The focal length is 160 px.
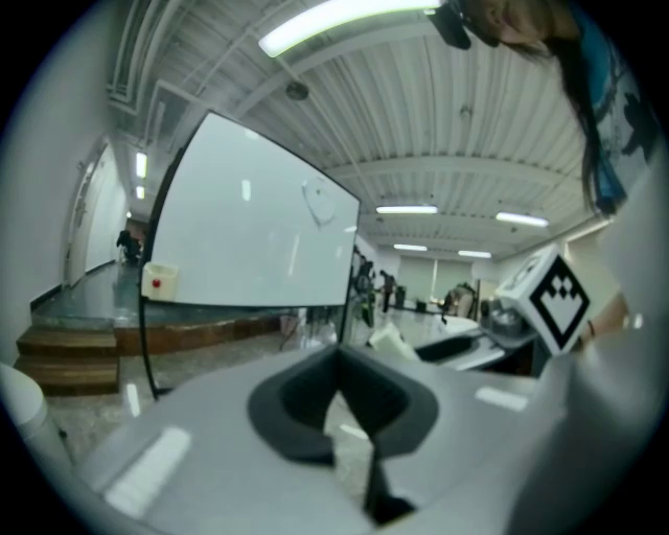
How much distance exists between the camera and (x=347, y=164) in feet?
8.34

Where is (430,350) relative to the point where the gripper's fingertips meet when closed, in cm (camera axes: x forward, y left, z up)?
(5.7, -11.0, -5.2)

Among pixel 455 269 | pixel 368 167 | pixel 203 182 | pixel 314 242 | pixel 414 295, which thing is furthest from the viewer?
pixel 414 295

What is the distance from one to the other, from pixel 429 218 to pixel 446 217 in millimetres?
483

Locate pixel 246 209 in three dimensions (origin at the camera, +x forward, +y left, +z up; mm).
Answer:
(680, 437, 279)

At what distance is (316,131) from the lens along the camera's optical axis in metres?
1.83

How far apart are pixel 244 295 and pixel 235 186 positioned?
528mm

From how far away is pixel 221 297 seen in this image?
62.4 centimetres

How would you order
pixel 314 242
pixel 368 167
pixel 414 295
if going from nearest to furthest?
pixel 314 242
pixel 368 167
pixel 414 295

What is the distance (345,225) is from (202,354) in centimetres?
201.5

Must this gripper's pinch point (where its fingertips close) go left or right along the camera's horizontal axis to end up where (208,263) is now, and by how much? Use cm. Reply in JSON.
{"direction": "left", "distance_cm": 56.4}

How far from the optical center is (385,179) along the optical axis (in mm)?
2713

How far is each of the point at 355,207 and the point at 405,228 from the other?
170.92 inches

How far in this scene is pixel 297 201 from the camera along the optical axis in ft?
2.90

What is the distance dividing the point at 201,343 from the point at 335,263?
5.962 feet

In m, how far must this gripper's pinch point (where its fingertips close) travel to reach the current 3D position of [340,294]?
1.12

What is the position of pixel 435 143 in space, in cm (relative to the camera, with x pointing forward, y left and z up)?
(163.4, -136.6, 170.6)

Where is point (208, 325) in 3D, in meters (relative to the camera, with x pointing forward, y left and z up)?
(1.475, 1.482, -0.682)

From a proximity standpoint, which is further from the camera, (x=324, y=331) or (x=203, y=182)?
(x=324, y=331)

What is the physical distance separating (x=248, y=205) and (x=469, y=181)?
3.37 meters

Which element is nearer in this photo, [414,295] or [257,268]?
[257,268]

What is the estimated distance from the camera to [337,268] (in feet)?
3.85

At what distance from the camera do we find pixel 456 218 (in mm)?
3501

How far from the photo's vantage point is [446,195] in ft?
9.01

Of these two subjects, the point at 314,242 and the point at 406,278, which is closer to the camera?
the point at 314,242

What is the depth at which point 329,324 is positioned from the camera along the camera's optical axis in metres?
3.31

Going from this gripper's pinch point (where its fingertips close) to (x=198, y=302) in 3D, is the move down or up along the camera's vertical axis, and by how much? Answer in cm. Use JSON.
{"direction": "down", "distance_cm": 10.2}
